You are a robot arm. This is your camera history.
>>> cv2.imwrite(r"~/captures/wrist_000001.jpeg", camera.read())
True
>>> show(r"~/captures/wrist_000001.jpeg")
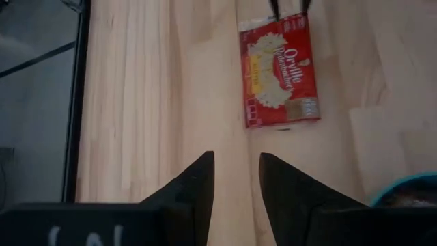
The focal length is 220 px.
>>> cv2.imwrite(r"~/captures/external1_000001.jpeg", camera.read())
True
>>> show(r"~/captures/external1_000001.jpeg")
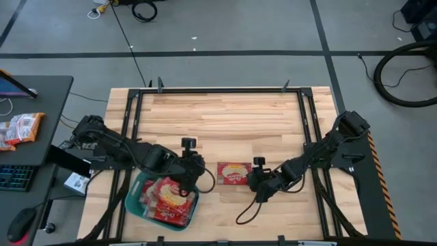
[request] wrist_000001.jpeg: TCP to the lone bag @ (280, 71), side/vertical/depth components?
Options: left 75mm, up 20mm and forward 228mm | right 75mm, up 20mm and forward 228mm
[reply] right 75mm, up 20mm and forward 228mm
